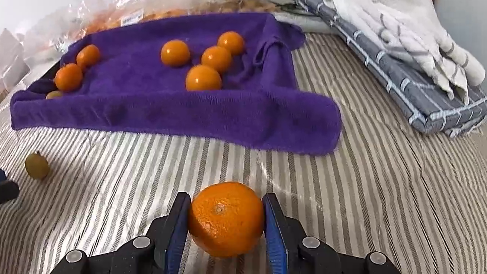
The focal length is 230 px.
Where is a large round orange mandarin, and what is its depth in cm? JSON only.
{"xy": [226, 215], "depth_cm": 9.9}
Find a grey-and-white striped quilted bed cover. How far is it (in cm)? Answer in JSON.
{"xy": [404, 213], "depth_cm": 11.3}
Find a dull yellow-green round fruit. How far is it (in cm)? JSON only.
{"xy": [36, 165], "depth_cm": 15.6}
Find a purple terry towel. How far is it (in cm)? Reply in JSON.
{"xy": [305, 123], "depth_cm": 15.2}
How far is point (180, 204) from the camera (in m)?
0.104
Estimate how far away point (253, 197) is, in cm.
10.9
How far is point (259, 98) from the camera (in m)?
0.149
